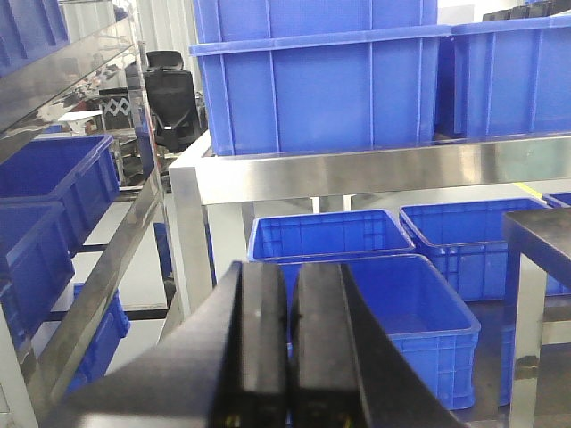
[request] From the camera, how far is the spot at pixel <364, 332>?
[reply] 3.3 inches
[request] Range to the spot at pixel <18, 218>?
[reply] 33.1 inches
[request] What's the depth to the spot at pixel <240, 358>?
[reply] 3.3 inches
[request] Work out how much farther the spot at pixel <22, 301> lies from the camera than the spot at pixel <525, 78> does.
[reply] 4.5 inches
[request] From the viewpoint of this shot, is the spot at pixel <535, 242> under 48 inches away?
[reply] yes
[request] If I'm looking through this camera, how far away is the spot at pixel <387, 316>?
[reply] 41.3 inches
